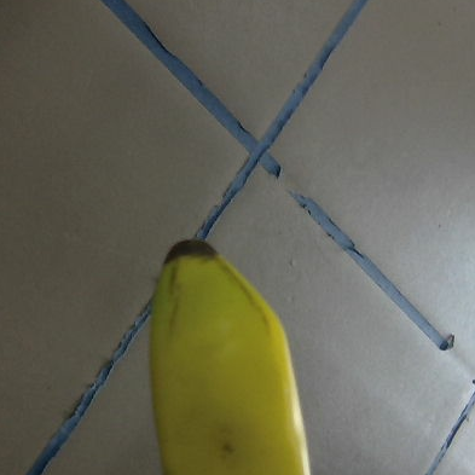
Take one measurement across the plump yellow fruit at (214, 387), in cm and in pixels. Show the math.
Actual span: about 3.2 cm
Edge pixels: (154, 396), (294, 376)
Span in pixels = sqrt((294 - 154)^2 + (396 - 376)^2) = 141 px
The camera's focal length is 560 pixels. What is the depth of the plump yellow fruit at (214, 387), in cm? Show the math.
Distance from the camera = focal length * actual span / span in pixels = 560 * 3.2 / 141 = 12.7 cm
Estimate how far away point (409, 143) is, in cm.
46.3
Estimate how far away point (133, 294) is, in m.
0.362
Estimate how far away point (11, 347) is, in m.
0.329
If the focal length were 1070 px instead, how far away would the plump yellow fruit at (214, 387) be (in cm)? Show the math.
Distance from the camera = focal length * actual span / span in pixels = 1070 * 3.2 / 141 = 24.3 cm
